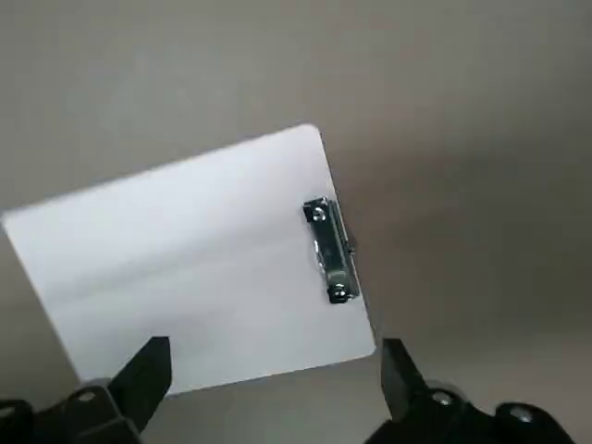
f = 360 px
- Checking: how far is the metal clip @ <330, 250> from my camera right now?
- It's roughly 30.8 cm from the lens.
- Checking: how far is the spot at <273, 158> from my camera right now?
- It's roughly 30.1 cm from the lens.
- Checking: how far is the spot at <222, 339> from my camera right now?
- It's roughly 34.9 cm from the lens.
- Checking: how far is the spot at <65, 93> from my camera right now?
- It's roughly 29.6 cm from the lens.
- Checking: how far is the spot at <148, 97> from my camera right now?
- It's roughly 29.4 cm from the lens.
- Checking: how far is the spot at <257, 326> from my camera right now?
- It's roughly 34.3 cm from the lens.
